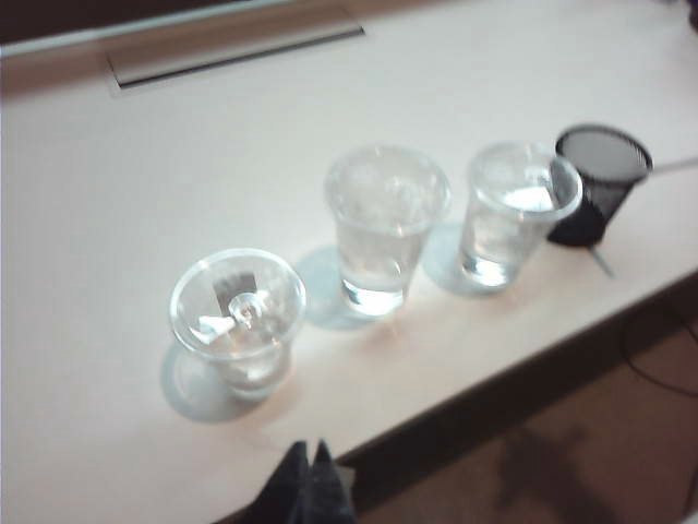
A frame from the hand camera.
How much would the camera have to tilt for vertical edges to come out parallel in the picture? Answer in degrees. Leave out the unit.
52
